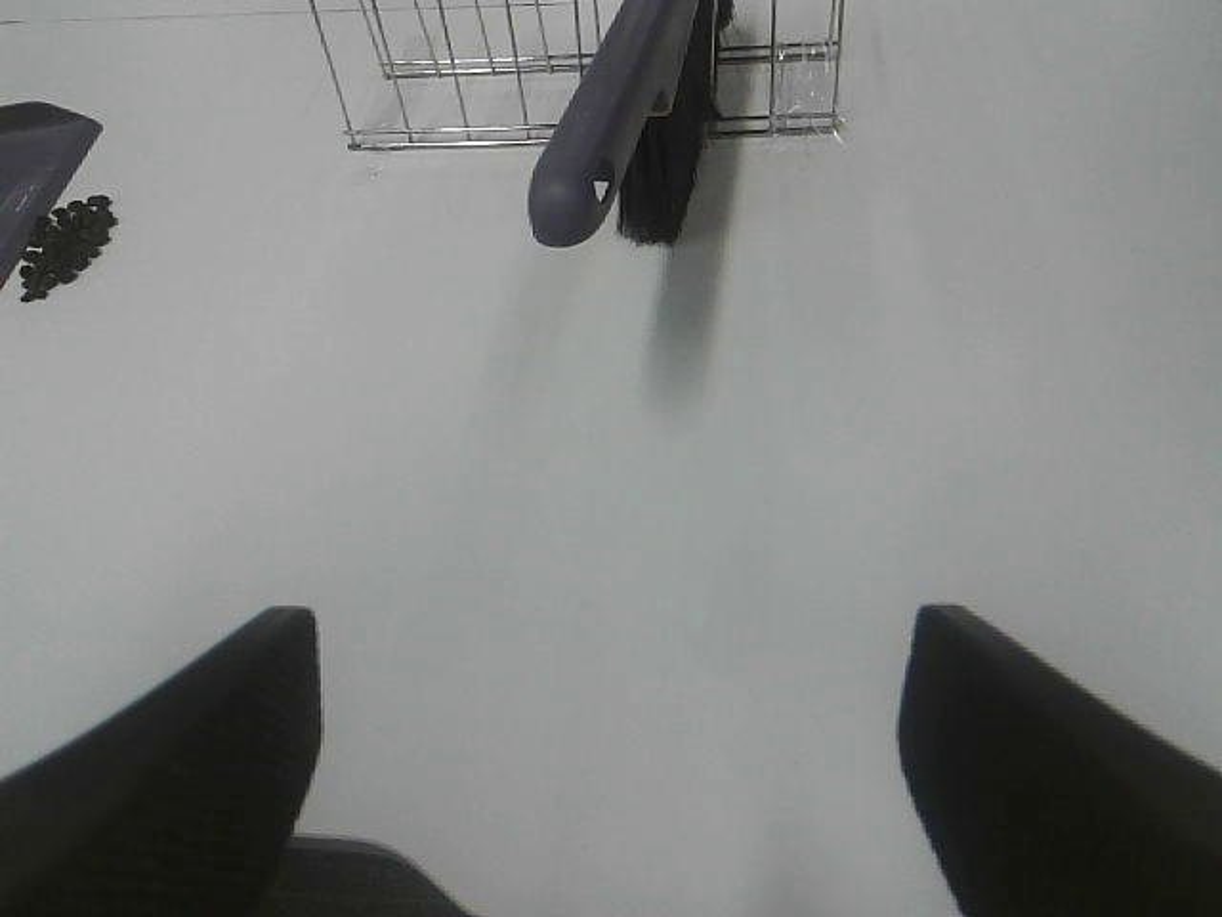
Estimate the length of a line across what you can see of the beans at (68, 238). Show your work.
True size ≈ 7.7 cm
Opposite edges: (21, 286), (110, 197)
Size in pixels = √((110 - 21)² + (286 - 197)²) = 126 px
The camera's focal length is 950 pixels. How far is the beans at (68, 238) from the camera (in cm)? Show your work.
Depth = focal length · true size / size in pixels = 950 · 7.7 / 126 = 58.1 cm
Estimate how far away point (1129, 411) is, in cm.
41.7
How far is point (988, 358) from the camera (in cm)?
44.1
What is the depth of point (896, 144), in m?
0.548
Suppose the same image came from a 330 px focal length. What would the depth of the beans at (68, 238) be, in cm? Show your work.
Depth = focal length · true size / size in pixels = 330 · 7.7 / 126 = 20.2 cm
